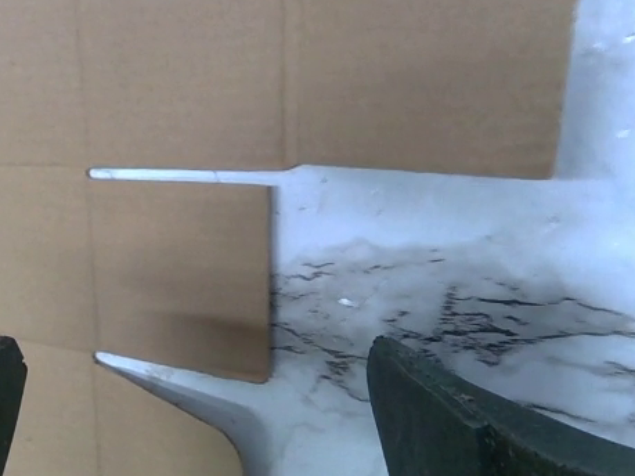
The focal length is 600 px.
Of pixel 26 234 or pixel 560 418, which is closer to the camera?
pixel 560 418

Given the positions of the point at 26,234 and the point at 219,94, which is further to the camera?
the point at 26,234

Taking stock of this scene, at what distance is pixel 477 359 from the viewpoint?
5.88 inches

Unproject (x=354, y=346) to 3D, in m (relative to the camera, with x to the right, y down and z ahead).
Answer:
(0.009, 0.028, 0.158)

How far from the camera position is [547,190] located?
138 mm

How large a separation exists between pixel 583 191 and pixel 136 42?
0.113 meters

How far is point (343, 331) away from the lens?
15.8 cm

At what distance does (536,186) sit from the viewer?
0.139m

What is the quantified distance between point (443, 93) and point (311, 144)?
3.2cm

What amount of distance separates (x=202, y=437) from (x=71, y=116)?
10.3 centimetres

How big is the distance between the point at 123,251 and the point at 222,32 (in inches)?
2.65

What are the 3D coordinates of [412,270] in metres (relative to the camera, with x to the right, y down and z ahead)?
(0.022, 0.008, 0.149)

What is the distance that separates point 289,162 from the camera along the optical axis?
0.501 feet

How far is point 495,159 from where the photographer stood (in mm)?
140

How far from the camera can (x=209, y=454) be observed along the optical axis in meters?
0.176

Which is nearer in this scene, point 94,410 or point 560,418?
point 560,418

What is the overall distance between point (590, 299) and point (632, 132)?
0.035 m

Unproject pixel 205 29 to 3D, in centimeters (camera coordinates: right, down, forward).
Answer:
(-2.9, -5.2, 15.2)

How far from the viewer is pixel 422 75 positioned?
5.54 inches

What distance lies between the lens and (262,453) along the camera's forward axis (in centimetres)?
17.1

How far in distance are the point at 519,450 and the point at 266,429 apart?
0.101m
